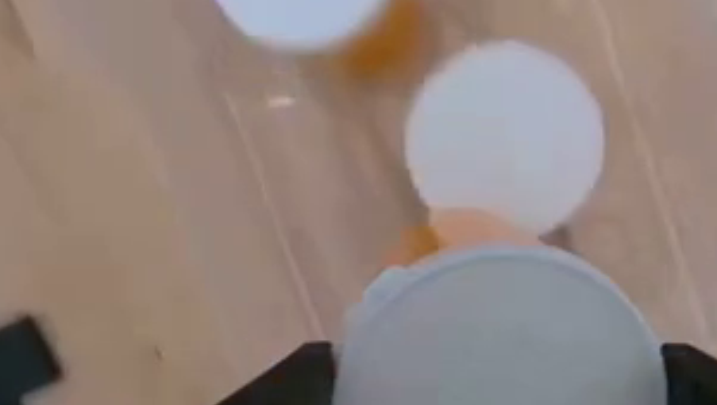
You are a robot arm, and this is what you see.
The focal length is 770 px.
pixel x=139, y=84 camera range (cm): 26.3
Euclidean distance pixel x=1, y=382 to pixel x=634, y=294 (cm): 21.6
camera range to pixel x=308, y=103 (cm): 25.4
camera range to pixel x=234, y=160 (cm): 25.9
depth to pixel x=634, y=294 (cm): 24.0
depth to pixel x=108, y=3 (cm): 26.3
